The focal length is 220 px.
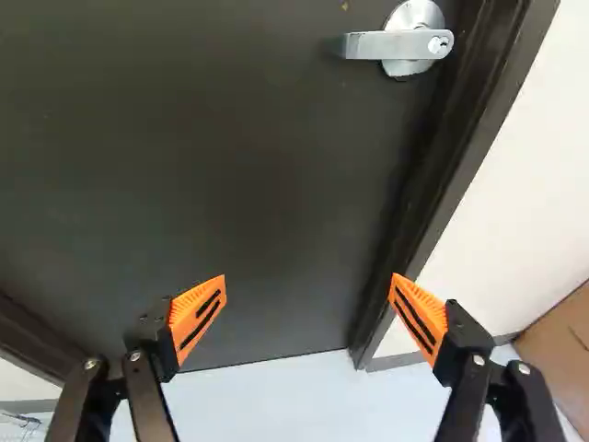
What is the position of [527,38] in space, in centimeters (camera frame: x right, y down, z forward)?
(24.8, -21.3, 22.6)

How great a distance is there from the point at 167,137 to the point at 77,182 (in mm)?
182

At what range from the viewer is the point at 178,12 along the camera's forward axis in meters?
0.249

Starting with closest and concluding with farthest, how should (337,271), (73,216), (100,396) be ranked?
(100,396), (73,216), (337,271)

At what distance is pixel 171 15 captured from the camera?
0.819ft

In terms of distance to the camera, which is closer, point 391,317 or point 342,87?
point 342,87

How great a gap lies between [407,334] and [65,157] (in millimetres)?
990

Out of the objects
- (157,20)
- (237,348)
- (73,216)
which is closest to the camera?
(157,20)

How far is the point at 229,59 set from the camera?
0.284 metres

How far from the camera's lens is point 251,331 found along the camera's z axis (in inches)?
29.30

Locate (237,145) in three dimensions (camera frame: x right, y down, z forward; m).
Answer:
(-0.105, -0.139, 0.355)

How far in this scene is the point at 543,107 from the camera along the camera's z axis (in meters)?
0.315

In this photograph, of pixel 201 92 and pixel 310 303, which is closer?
pixel 201 92

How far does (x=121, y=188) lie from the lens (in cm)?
37.3

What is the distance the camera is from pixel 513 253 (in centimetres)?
54.9

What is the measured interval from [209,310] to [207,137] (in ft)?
0.929

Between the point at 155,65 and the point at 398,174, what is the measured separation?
16.47 inches

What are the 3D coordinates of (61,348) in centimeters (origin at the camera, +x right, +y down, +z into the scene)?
(-66.4, 32.1, 57.9)

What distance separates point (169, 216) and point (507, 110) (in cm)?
55.6

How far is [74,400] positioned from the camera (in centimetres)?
8.4

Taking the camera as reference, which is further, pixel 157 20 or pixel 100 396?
pixel 157 20

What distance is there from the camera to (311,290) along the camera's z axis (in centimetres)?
64.2

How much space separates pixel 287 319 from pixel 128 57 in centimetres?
70.6
